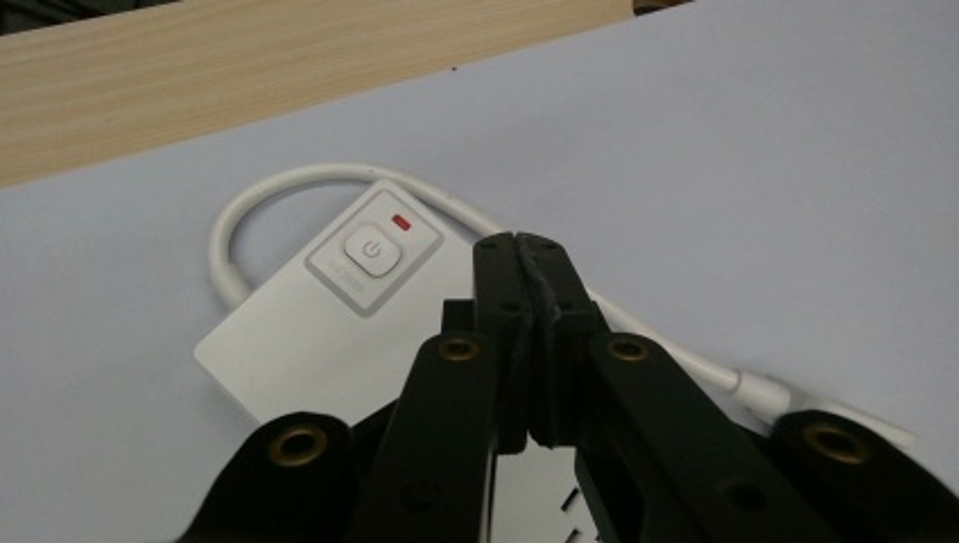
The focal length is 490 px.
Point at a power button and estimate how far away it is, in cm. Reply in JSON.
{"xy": [372, 250], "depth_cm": 15.9}
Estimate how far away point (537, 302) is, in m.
0.09
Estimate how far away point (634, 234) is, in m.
0.19
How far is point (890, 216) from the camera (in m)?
0.21
